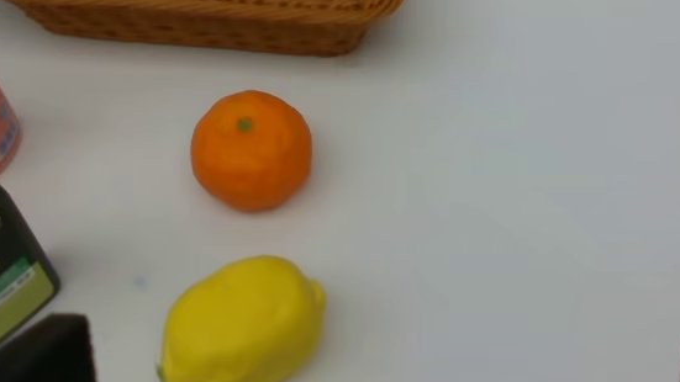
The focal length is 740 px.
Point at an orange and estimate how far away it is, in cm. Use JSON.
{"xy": [253, 139], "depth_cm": 43.4}
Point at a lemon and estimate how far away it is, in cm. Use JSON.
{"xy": [242, 328], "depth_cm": 35.7}
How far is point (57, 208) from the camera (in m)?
0.46
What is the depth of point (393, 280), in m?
0.43
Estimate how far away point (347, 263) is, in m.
0.44
